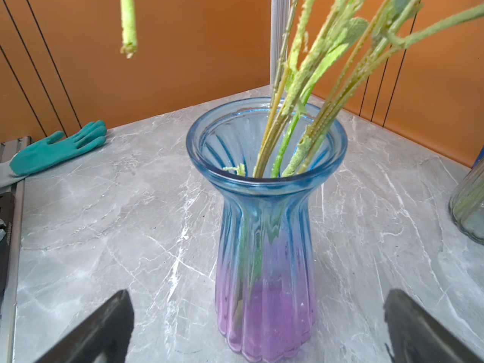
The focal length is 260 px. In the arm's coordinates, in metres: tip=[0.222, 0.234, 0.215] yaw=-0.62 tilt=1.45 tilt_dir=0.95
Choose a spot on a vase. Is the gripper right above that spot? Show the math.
Vase: pixel (265, 281)
Going straight down, the gripper lands: below the picture
Offset right in the picture ≈ 0.003 m
Offset up in the picture ≈ 0.063 m
Picture right, in the arm's axes = (cos(yaw), sin(yaw)) = (cos(-0.62), sin(-0.62)) = (0.814, -0.581)
Picture up, in the arm's axes = (-sin(yaw), cos(yaw)) = (0.581, 0.814)
Move = offset right × picture right + offset up × picture up = 0.003 × (0.814, -0.581) + 0.063 × (0.581, 0.814) = (0.039, 0.050) m
New position = tip + move = (0.222, 0.234) + (0.039, 0.050) = (0.261, 0.284) m
Distance to move = √(0.039² + 0.050²) = 0.063 m
Lined up (within 0.02 m)? 0.063 ≥ 0.02, so no
